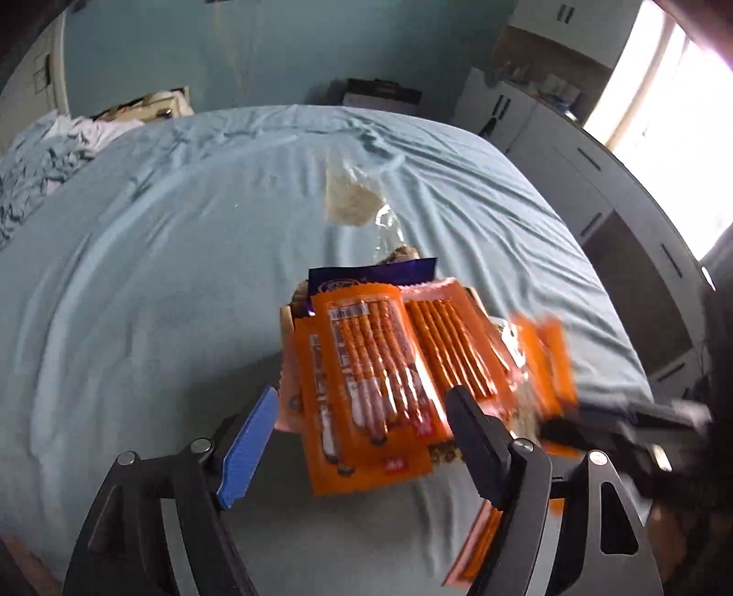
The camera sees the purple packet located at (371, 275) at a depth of 8.6 inches.
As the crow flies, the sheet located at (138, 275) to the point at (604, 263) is 56.7 inches.
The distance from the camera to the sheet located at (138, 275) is 10.4 inches.
